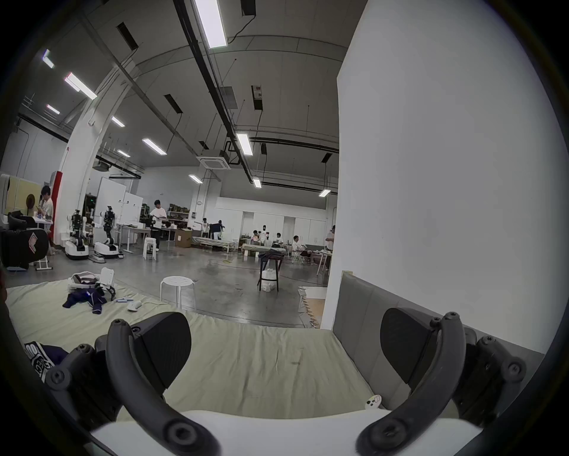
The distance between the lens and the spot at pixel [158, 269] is 2.92 metres.
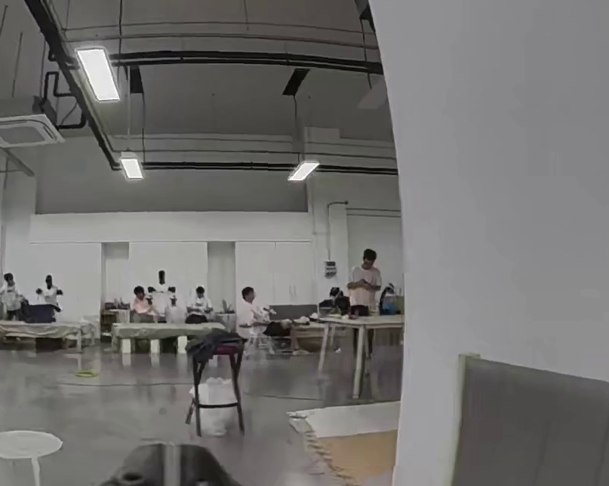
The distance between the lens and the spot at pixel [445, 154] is 1.36 metres.
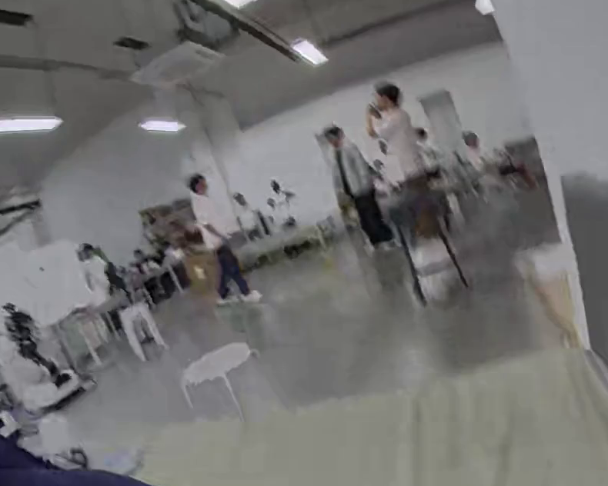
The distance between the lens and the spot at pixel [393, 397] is 0.97 metres.
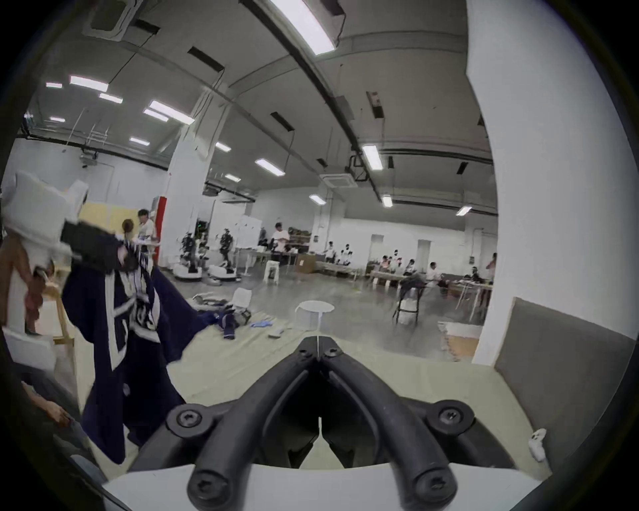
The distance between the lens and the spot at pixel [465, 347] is 1.77 metres.
